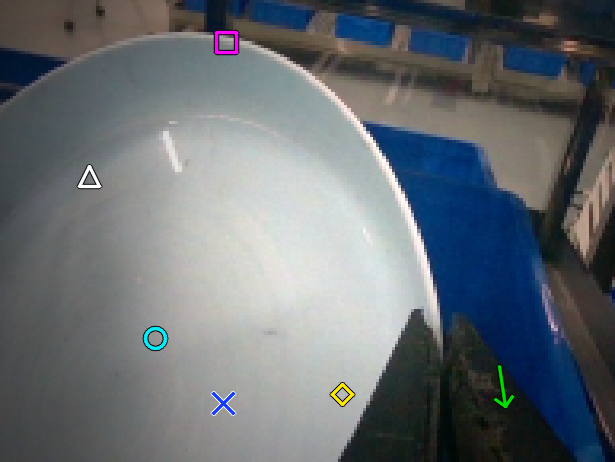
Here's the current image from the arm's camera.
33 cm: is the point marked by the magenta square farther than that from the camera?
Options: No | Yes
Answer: No
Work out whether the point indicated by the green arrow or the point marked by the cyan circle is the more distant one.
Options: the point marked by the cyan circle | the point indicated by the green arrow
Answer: the point marked by the cyan circle
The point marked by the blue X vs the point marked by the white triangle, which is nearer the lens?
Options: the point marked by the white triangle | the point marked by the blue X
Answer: the point marked by the blue X
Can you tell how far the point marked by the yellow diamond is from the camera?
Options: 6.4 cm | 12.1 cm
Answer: 12.1 cm
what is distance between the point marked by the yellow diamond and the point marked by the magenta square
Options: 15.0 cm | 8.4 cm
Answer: 8.4 cm
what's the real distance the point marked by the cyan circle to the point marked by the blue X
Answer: 2.8 cm
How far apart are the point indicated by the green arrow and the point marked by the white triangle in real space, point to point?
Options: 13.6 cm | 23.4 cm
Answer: 13.6 cm
